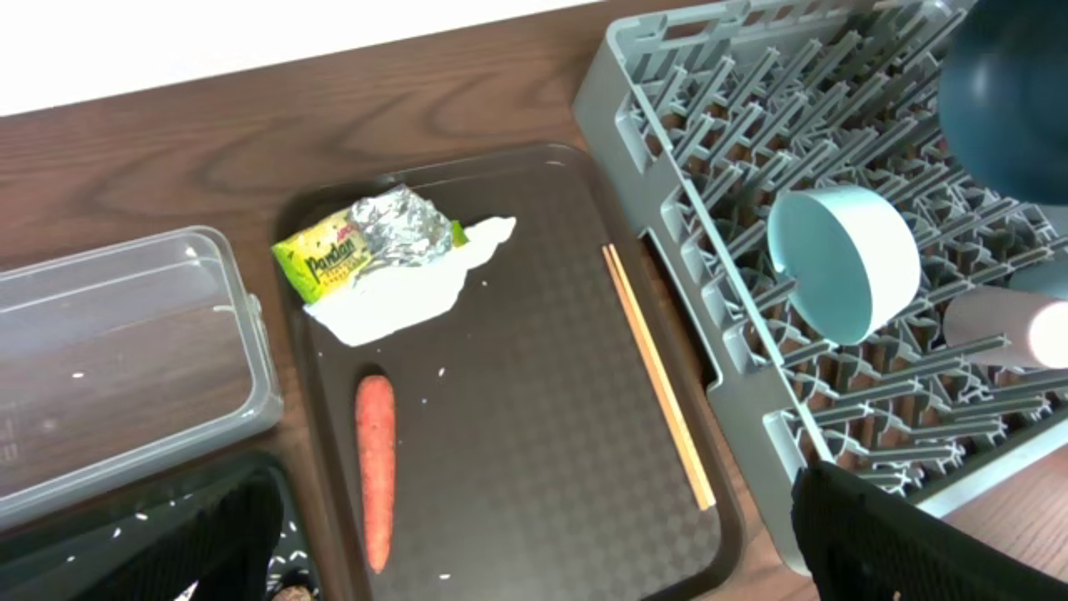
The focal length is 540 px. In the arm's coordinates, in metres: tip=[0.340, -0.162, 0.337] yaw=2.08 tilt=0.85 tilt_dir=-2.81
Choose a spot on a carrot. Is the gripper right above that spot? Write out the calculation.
Carrot: at (376, 411)
Spot straight below the gripper: (443, 507)
Error right in the picture ≈ -0.053 m
Error up in the picture ≈ 0.064 m
Picture right, in the arm's axes = (cos(yaw), sin(yaw)) = (cos(2.08), sin(2.08)) = (-0.487, 0.873)
Picture up, in the arm's axes = (-sin(yaw), cos(yaw)) = (-0.873, -0.487)
Move = error right × picture right + error up × picture up = -0.053 × (-0.487, 0.873) + 0.064 × (-0.873, -0.487) = (-0.030, -0.077) m
New position = tip + move = (0.340, -0.162) + (-0.030, -0.077) = (0.310, -0.239) m
Length of the move = √((-0.030)² + (-0.077)²) = 0.083 m
Lined up (within 0.02 m)? 0.083 ≥ 0.02, so no
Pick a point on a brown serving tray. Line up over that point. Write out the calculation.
Brown serving tray: at (546, 508)
Spot straight below the gripper: (443, 507)
Error right in the picture ≈ 0.079 m
Error up in the picture ≈ 0.000 m
Picture right, in the arm's axes = (cos(yaw), sin(yaw)) = (cos(2.08), sin(2.08)) = (-0.487, 0.873)
Picture up, in the arm's axes = (-sin(yaw), cos(yaw)) = (-0.873, -0.487)
Move = error right × picture right + error up × picture up = 0.079 × (-0.487, 0.873) + 0.000 × (-0.873, -0.487) = (-0.038, 0.069) m
New position = tip + move = (0.340, -0.162) + (-0.038, 0.069) = (0.302, -0.093) m
Length of the move = √((-0.038)² + 0.069²) = 0.079 m
Lined up to begin with (within 0.02 m)? 0.079 ≥ 0.02, so no
